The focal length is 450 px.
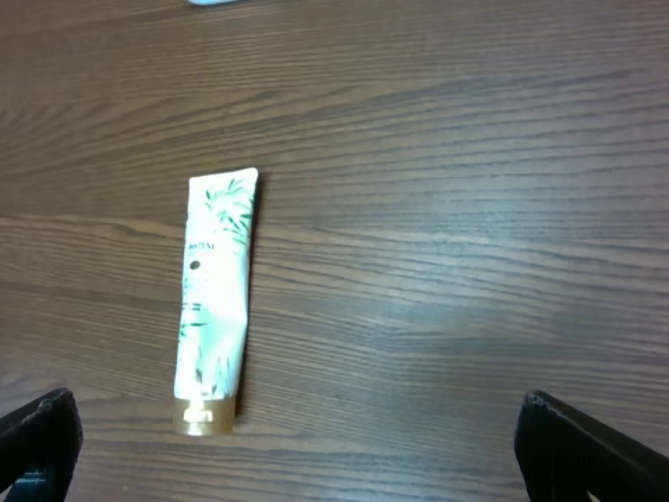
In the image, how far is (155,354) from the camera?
39.9cm

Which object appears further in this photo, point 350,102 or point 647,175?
point 350,102

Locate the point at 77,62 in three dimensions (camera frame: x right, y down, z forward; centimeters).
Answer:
(-27.5, -20.2, 45.8)

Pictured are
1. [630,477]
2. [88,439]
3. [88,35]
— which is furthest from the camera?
[88,35]

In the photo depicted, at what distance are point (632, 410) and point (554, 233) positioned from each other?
0.123m

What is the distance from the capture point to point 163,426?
390 millimetres

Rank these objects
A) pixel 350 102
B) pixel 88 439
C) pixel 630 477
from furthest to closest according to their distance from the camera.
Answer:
pixel 88 439
pixel 350 102
pixel 630 477

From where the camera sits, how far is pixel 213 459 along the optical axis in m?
0.375

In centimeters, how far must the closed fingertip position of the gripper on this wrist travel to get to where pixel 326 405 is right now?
27.5

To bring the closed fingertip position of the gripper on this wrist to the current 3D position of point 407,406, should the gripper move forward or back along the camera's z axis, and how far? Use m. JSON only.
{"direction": "forward", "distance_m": 0.247}

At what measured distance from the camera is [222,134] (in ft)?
1.325

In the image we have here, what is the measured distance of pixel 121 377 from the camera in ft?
1.330

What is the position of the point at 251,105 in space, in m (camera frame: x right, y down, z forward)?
(-0.075, -0.131, 0.399)

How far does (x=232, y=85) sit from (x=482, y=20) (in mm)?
215

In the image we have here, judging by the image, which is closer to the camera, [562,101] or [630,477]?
[630,477]

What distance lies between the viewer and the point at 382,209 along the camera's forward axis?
0.361m

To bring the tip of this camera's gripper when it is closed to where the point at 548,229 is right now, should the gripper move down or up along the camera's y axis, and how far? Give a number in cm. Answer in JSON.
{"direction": "up", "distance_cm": 5.0}

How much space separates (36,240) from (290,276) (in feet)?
0.942

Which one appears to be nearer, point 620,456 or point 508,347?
point 620,456

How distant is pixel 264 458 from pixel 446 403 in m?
0.153

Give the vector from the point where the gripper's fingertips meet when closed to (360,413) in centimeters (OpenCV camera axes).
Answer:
(2.8, 9.0, 25.4)

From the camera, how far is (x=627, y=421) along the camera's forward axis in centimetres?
30.7

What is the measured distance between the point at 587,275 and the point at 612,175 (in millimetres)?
71

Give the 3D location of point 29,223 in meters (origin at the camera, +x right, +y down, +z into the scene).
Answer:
(-0.324, -0.029, 0.453)

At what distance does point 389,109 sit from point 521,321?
189 mm

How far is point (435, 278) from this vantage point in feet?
1.133

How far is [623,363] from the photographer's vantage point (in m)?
0.311
